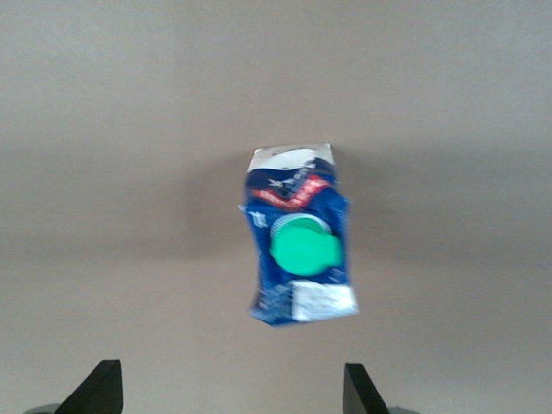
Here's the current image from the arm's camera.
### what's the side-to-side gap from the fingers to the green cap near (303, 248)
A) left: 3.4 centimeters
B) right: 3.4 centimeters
B

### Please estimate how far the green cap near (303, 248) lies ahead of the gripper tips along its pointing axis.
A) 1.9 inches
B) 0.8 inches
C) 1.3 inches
A

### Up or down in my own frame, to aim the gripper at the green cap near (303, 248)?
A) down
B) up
B

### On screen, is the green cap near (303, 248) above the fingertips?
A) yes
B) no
A

